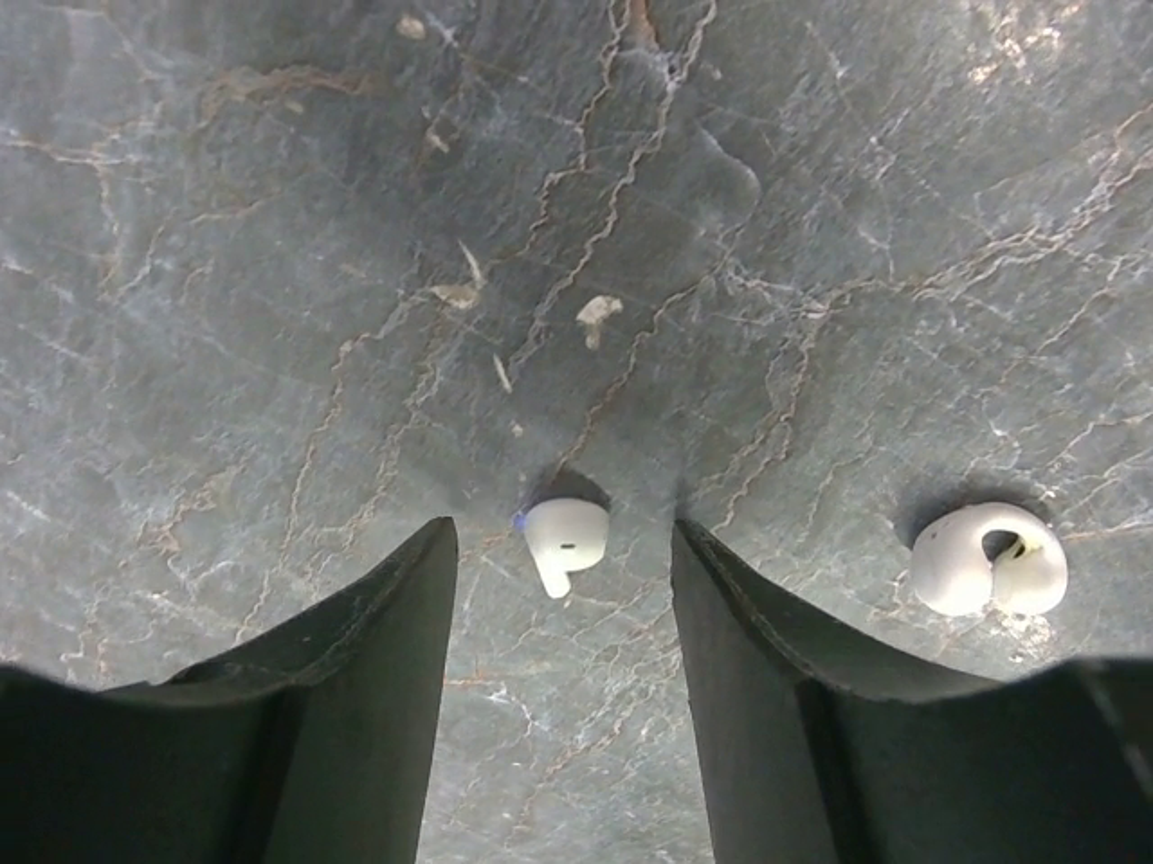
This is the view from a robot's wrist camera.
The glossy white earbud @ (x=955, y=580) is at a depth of five inches.
